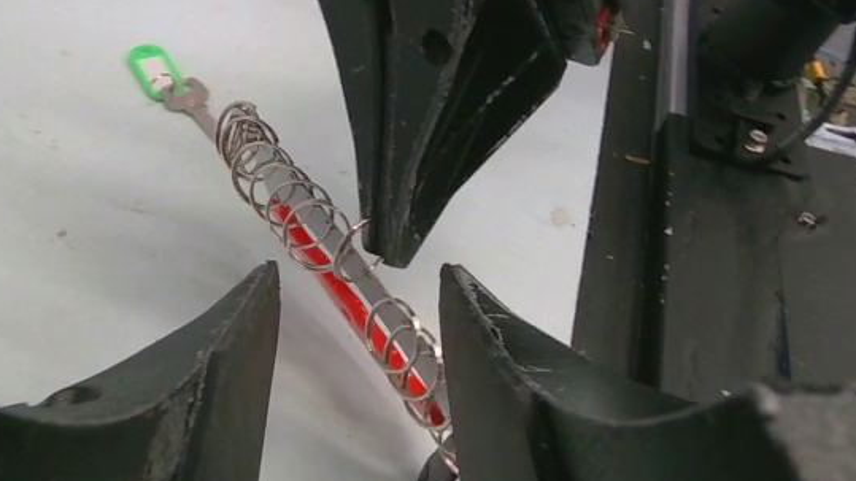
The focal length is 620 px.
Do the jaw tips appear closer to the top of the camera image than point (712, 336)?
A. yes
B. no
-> A
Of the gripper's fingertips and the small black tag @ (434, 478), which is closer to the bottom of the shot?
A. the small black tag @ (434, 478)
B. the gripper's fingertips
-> A
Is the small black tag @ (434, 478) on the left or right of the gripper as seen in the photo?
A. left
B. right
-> B
